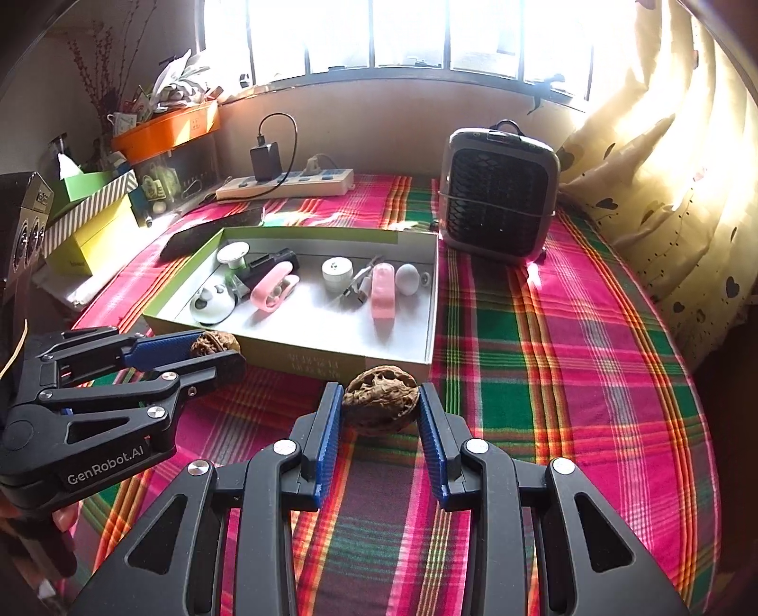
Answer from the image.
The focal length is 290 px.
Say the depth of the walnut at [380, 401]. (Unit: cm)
10.4 cm
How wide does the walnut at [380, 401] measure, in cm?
2.9 cm
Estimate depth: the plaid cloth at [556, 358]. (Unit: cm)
19.7 cm
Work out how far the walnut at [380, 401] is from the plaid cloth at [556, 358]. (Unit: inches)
6.6 in
